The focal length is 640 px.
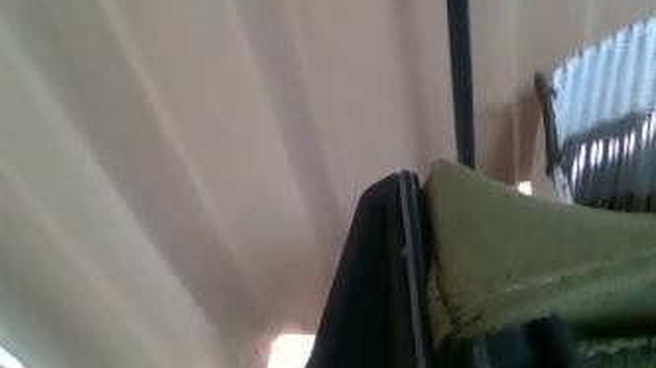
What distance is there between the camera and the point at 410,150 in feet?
3.266

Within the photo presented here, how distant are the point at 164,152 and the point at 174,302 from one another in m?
0.212

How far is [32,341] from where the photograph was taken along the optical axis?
31.19 inches

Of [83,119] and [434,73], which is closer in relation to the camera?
[83,119]

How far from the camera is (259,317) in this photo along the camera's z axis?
105.3 cm

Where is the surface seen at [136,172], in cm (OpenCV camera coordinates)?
(-22.0, -1.4, 77.1)

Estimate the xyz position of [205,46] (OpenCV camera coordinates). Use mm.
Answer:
(-131, -151, 729)

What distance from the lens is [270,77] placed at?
770mm

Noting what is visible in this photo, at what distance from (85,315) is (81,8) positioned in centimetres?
39.5

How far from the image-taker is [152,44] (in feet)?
2.433

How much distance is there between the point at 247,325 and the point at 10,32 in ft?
1.892

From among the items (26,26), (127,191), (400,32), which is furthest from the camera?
(400,32)

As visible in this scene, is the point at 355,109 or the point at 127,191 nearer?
the point at 127,191

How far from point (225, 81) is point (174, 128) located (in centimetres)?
10.6

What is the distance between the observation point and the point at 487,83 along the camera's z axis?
1.002 metres

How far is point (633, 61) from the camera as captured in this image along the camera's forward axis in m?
0.934

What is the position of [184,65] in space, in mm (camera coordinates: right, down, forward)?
(-160, -133, 753)

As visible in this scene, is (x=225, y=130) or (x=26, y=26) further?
(x=225, y=130)

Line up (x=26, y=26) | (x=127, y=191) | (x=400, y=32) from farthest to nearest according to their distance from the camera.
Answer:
1. (x=400, y=32)
2. (x=127, y=191)
3. (x=26, y=26)

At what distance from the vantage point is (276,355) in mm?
1111

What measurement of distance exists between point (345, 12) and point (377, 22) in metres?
0.045

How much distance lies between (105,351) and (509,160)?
73.0 cm

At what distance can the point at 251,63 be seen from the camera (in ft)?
2.411
